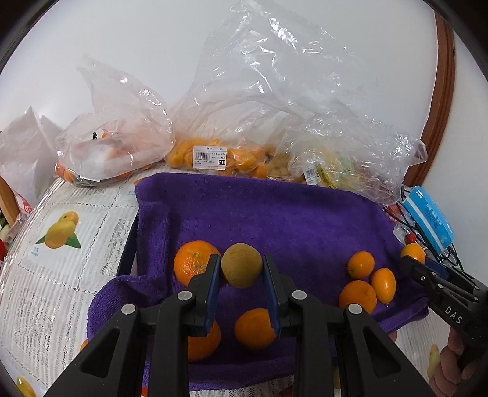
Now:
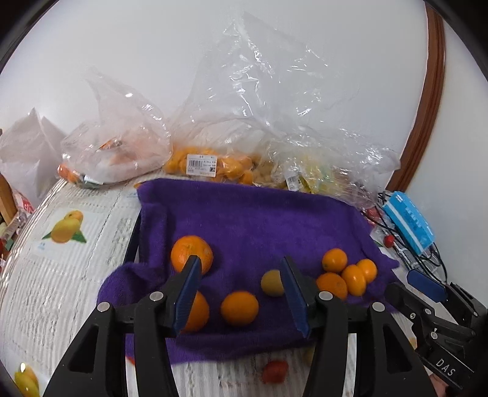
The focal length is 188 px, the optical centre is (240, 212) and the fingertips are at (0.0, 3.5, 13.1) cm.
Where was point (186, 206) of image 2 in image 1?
[192, 204]
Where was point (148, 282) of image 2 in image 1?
[147, 296]
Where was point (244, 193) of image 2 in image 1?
[258, 188]
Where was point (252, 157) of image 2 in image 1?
[266, 148]
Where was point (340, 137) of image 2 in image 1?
[365, 125]
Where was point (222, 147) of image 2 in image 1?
[232, 137]
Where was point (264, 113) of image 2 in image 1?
[285, 90]
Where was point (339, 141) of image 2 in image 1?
[364, 129]
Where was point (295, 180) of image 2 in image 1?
[313, 173]
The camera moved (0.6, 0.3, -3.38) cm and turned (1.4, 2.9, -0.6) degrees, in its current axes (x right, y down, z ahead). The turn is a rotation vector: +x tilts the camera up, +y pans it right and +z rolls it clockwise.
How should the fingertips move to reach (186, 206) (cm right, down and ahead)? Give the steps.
Match in image 1: (192, 204)
Lens distortion: small
Corrected for the turn = (192, 204) rotated by (-1.4, -2.9, 0.6) degrees = (182, 208)
Parallax in x = 182 - 186 = -4 px, too small to triangulate
Depth by eye ≈ 25.2 cm
Right of the camera ≈ -7.5 cm
Down from the camera ≈ -0.7 cm
Offset = (right, down, depth) - fingertips = (-7.5, -0.7, 25.2) - (0.0, 3.5, 13.1) = (-7.5, -4.2, 12.1) cm
Would closing now pinch that exact spot? no
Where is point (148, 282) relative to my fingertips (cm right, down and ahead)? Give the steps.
Match in image 1: (147, 296)
Lens distortion: too large to triangulate
Depth by eye ≈ 15.2 cm
Right of the camera ≈ -8.6 cm
Down from the camera ≈ 6.5 cm
Offset = (right, down, depth) - fingertips = (-8.6, 6.5, 15.2) - (0.0, 3.5, 13.1) = (-8.6, 3.0, 2.1) cm
Would closing now pinch that exact spot? no
